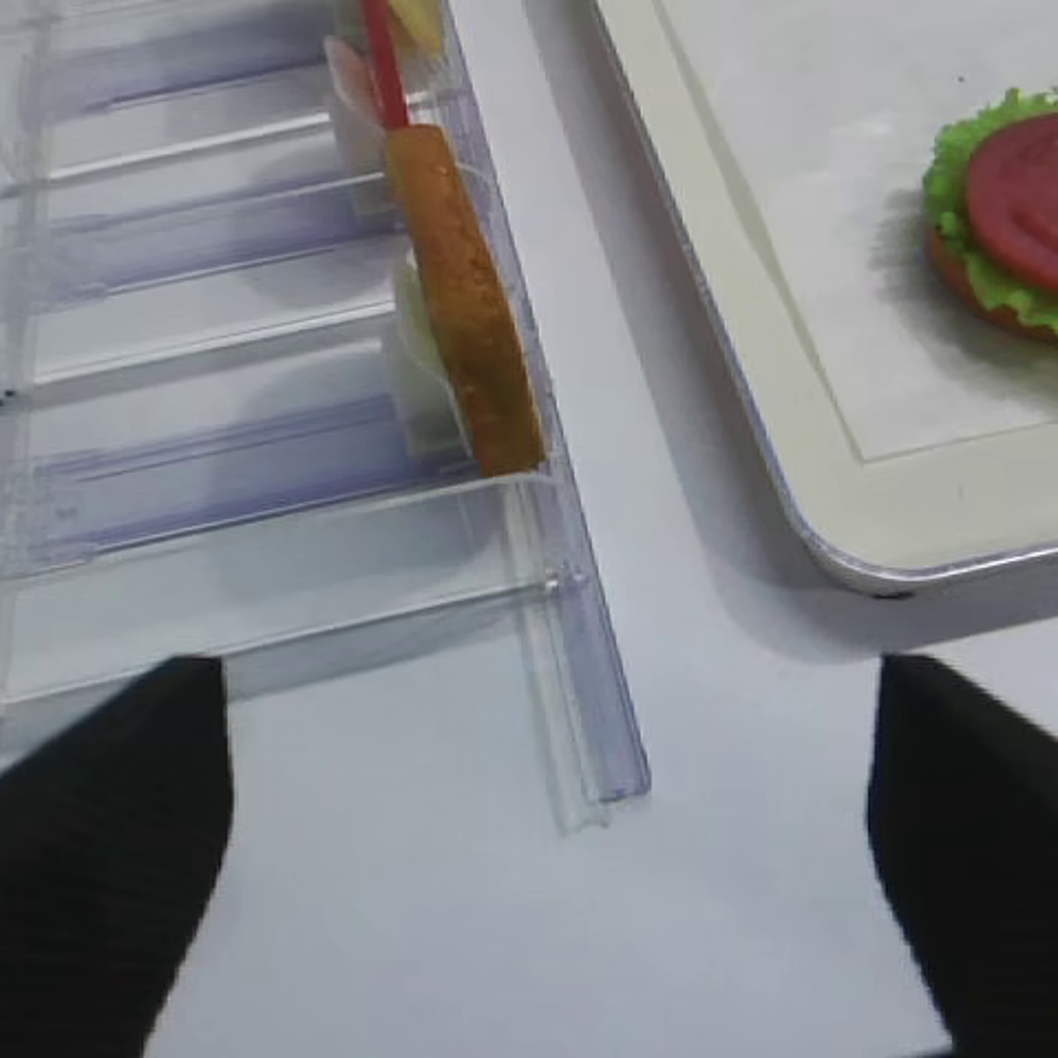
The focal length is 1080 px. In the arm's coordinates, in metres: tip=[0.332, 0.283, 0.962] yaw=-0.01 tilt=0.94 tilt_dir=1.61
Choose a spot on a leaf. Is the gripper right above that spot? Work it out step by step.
Leaf: pixel (950, 173)
Where the gripper would land: (592, 962)
Gap right in the picture ~ 0.125 m
Gap up in the picture ~ 0.233 m
Picture right, in the arm's axes = (cos(yaw), sin(yaw)) = (cos(-0.01), sin(-0.01)) = (1.000, -0.010)
Picture up, in the arm's axes = (-sin(yaw), cos(yaw)) = (0.010, 1.000)
Move = gap right * picture right + gap up * picture up = 0.125 * (1.000, -0.010) + 0.233 * (0.010, 1.000) = (0.127, 0.232) m
Goal = tip + move = (0.332, 0.283) + (0.127, 0.232) = (0.459, 0.515) m
Length of the move = sqrt(0.127**2 + 0.232**2) = 0.264 m
Lined up (within 0.02 m)? 0.264 >= 0.02, so no
